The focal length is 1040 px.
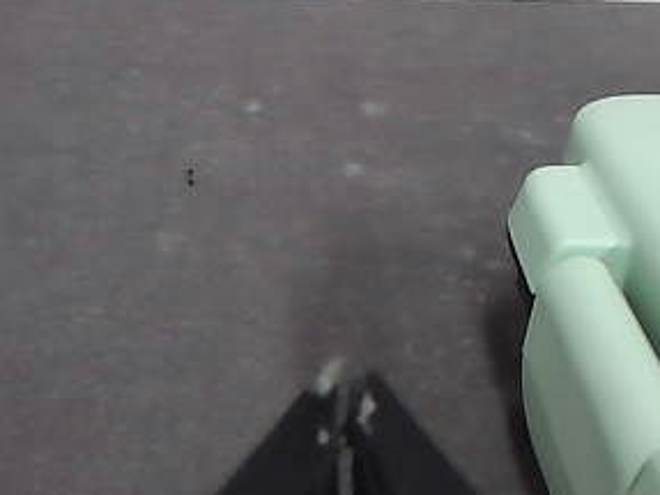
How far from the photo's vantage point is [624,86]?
0.59 meters

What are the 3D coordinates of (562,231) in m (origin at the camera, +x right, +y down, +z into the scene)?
(0.065, -0.005, 0.293)

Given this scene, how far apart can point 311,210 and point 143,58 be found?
7.53 inches

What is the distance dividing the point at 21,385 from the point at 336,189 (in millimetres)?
175

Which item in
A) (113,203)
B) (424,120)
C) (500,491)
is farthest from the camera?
(424,120)

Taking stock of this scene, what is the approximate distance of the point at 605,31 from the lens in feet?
2.21

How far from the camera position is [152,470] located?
318 mm

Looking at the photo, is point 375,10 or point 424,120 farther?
point 375,10

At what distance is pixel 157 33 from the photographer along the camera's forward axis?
0.63 m

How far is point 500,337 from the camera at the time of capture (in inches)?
15.00

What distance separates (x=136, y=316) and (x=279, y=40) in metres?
0.29

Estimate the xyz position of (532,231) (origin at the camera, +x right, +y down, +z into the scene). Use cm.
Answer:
(6.0, -0.5, 30.7)

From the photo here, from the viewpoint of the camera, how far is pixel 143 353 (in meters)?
0.36

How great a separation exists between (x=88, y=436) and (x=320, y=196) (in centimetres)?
17.2

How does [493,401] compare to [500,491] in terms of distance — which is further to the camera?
[493,401]

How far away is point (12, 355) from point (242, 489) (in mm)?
284

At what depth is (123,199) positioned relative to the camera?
45.3 centimetres

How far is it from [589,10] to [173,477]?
1.661 ft

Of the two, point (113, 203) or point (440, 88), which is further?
point (440, 88)

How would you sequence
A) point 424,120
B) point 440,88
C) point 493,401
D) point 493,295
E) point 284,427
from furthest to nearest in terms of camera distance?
point 440,88, point 424,120, point 493,295, point 493,401, point 284,427

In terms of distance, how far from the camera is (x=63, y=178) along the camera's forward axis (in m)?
0.47

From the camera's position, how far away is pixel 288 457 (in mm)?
100

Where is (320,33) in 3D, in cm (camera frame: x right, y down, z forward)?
(-0.6, -13.4, 64.3)
